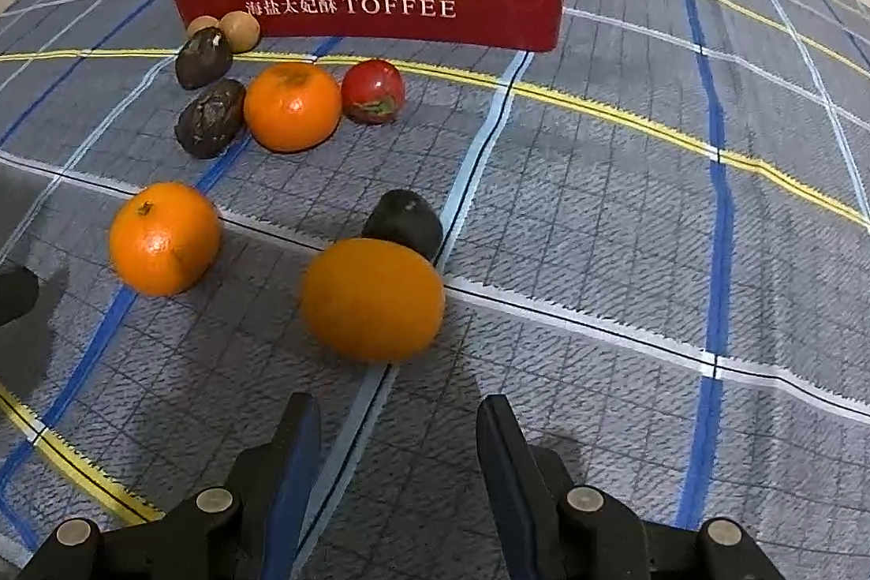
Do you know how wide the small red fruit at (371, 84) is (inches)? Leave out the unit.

1.0

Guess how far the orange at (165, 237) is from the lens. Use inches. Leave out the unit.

5.8

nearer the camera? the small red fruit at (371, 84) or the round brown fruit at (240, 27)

small red fruit

